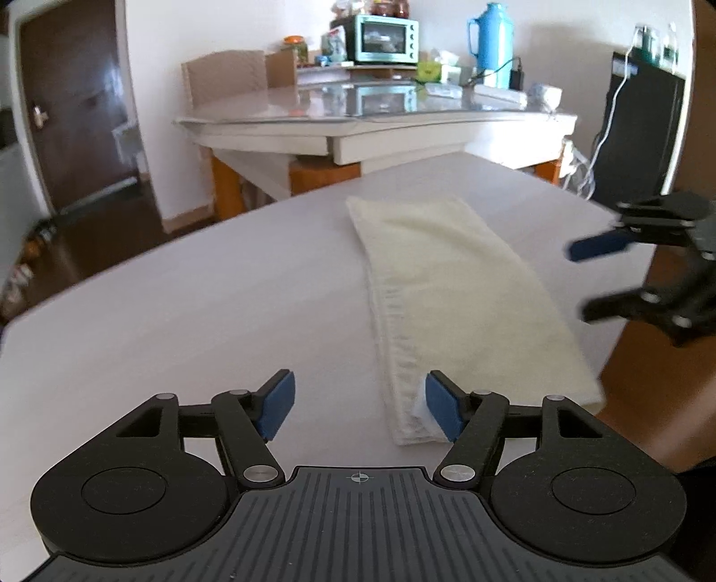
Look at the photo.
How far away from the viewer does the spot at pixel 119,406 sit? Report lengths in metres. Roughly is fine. It's about 0.17 m away.
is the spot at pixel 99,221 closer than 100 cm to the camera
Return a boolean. False
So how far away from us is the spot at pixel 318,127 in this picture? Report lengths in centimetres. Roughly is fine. It's about 39 cm away.
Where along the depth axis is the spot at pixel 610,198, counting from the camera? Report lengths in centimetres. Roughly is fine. About 89 cm from the camera.
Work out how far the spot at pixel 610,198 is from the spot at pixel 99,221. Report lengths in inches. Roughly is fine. It comes to 121 in.
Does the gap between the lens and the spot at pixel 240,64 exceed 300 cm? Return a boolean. False
